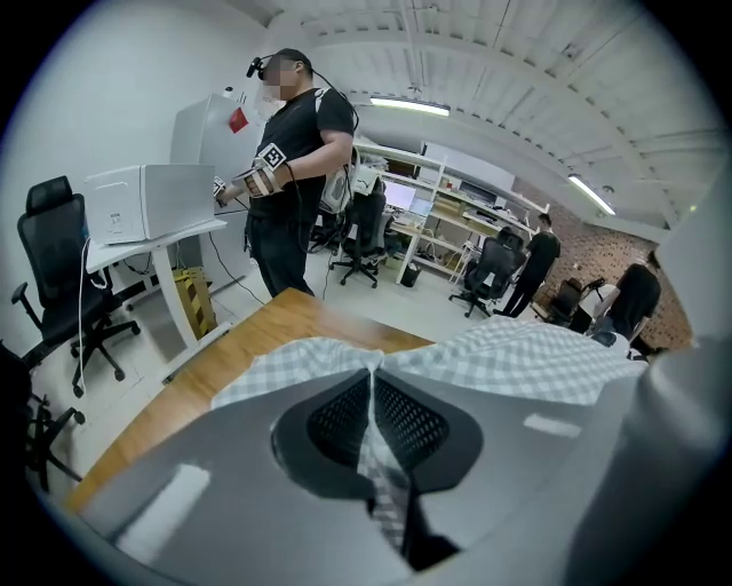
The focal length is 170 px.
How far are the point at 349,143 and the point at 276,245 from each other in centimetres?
51.9

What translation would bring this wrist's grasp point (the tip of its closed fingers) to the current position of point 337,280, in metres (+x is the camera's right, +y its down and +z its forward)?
(-0.380, -0.132, 1.963)

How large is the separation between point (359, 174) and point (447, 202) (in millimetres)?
2039

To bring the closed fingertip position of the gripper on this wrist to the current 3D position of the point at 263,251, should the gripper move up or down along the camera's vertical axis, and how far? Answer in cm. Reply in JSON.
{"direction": "up", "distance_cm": 21.7}

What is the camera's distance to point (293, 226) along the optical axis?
683mm

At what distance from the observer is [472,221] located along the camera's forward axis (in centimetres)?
276.3

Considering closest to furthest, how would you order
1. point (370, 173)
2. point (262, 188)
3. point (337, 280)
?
point (262, 188), point (370, 173), point (337, 280)

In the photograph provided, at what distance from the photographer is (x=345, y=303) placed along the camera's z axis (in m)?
1.749

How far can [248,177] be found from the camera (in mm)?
445

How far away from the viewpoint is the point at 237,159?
98.0 centimetres

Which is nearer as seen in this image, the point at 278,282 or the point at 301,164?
the point at 301,164

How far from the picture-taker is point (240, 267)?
1.552 m

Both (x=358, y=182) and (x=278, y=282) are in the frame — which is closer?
(x=278, y=282)

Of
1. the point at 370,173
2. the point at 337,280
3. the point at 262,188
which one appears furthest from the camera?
the point at 337,280

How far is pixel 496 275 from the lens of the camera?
1863mm

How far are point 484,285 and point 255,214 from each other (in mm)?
2395

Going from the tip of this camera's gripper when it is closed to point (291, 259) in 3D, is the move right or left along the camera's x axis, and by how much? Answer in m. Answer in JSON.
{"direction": "left", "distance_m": 0.352}

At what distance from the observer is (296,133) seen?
20.64 inches

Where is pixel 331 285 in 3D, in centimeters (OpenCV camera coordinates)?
(-43.2, -2.2, 196.0)

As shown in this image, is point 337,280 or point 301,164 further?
point 337,280

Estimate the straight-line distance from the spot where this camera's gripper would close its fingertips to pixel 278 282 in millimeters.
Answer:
777

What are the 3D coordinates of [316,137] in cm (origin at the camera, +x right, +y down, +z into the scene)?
(-21.4, -61.0, 56.0)

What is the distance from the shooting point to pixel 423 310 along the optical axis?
79.29 inches

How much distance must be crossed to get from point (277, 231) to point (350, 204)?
4.402 feet

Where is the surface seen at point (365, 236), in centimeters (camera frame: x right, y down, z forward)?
(-3.6, -55.2, 182.6)

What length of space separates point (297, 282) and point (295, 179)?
444mm

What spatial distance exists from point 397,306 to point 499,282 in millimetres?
1338
